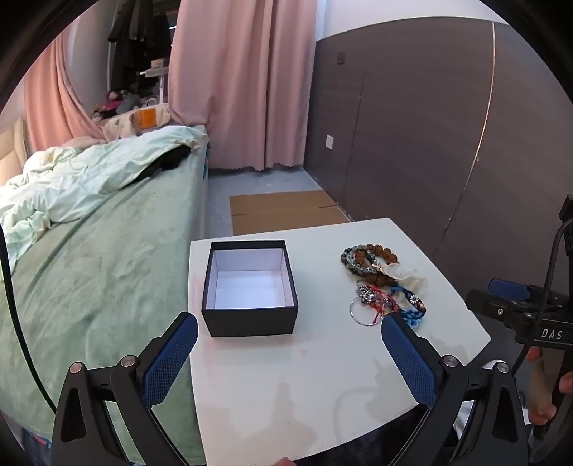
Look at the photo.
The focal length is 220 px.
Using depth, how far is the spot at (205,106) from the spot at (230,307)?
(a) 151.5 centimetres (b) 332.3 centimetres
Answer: (a) 151.5 centimetres
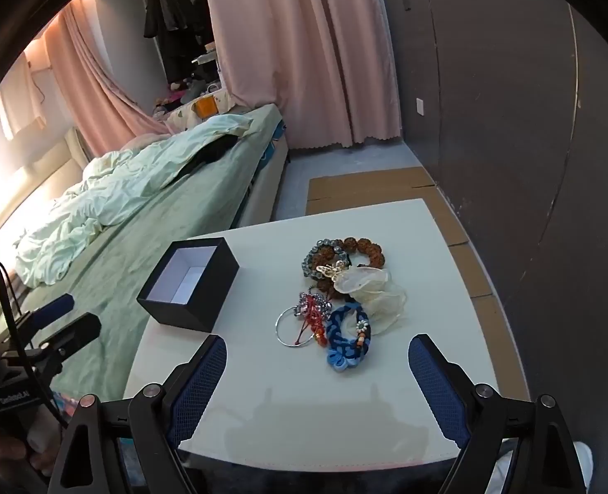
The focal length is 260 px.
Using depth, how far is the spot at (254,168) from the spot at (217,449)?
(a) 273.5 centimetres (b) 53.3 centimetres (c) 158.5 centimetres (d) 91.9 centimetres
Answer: (d) 91.9 centimetres
